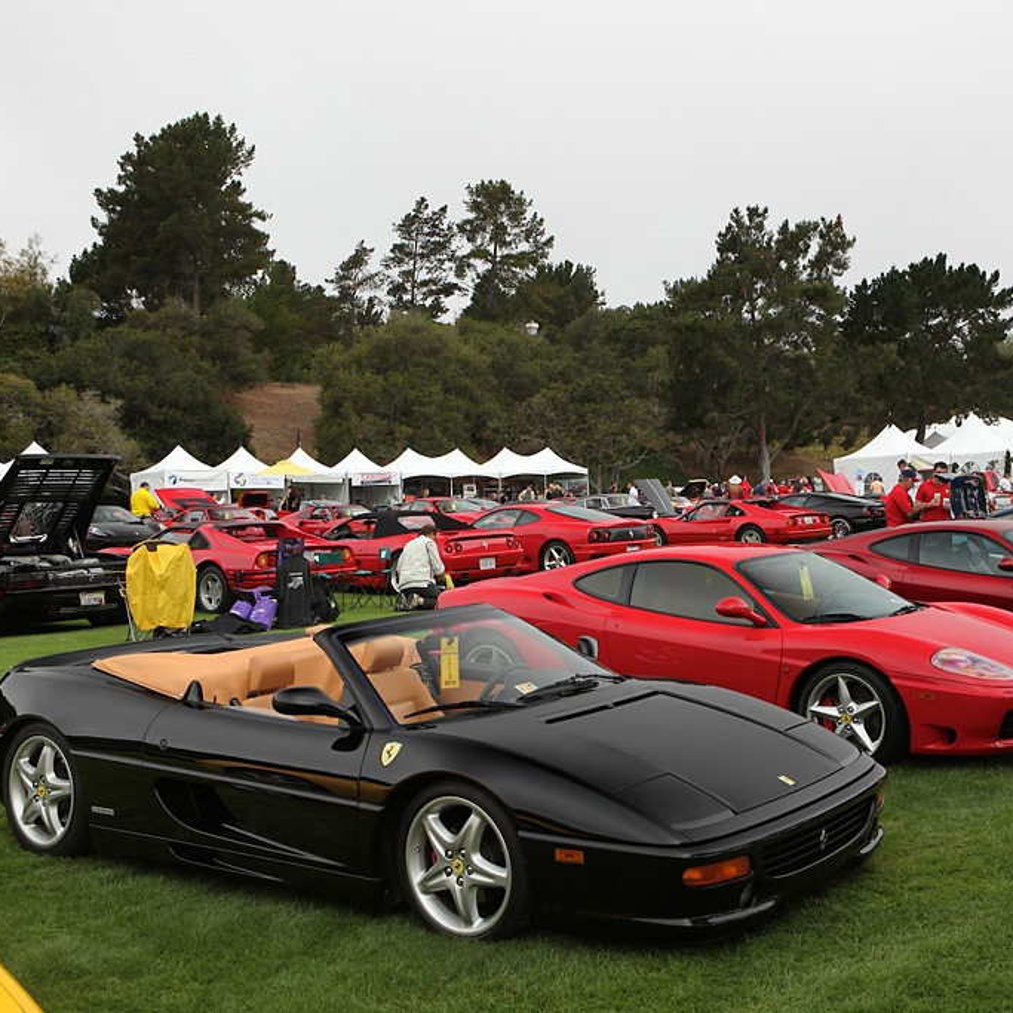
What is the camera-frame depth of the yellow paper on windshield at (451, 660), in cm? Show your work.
Edges: (449, 637), (449, 689)
Real size across the view ≈ 22.6 cm
Size in pixels = 689 - 637 = 52 px
Focal length ≈ 1080 px
Depth = focal length × real size / size in pixels = 1080 × 22.6 / 52 = 469.4 cm
